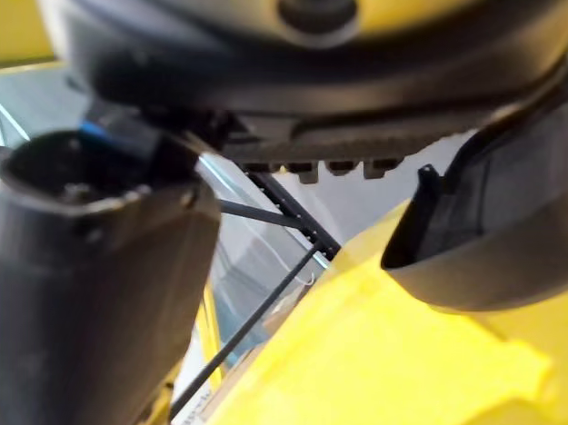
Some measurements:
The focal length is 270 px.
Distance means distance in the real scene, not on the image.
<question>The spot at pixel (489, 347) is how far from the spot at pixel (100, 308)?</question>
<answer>Close to 6 in.</answer>
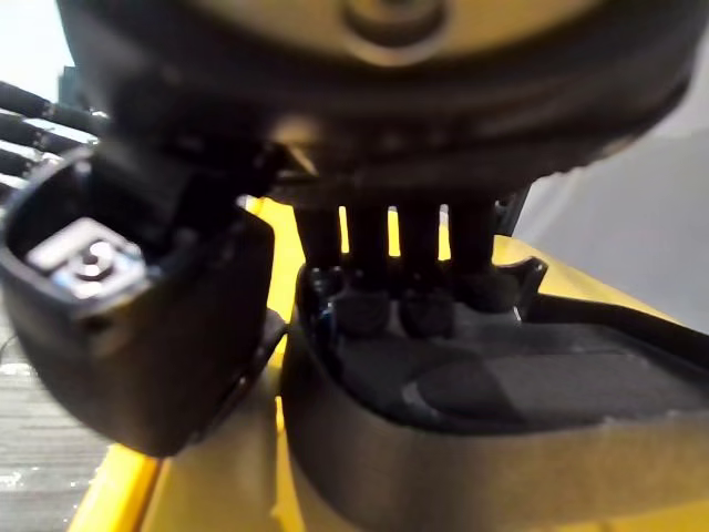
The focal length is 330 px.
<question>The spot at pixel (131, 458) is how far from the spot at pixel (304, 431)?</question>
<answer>Close to 2 in.</answer>
